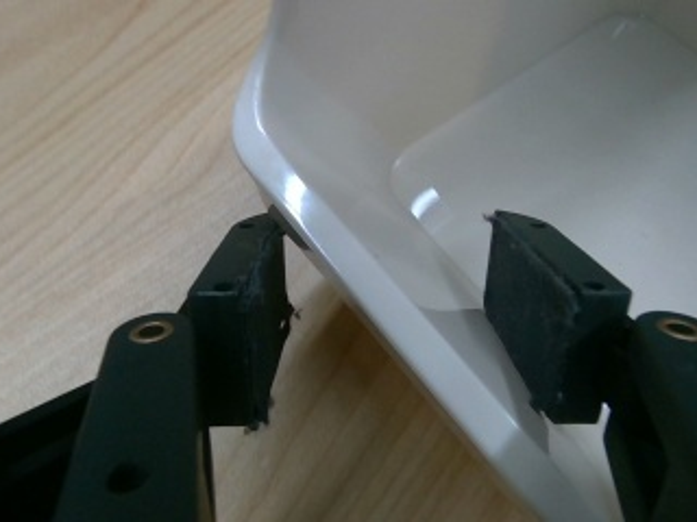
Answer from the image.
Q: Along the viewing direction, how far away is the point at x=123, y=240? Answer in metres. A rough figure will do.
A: 0.13
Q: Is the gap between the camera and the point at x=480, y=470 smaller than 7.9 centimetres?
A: no
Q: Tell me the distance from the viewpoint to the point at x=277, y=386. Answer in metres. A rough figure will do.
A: 0.12
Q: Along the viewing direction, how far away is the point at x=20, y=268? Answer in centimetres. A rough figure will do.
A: 13
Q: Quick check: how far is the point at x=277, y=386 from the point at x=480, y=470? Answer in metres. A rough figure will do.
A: 0.05
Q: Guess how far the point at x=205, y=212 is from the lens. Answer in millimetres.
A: 137
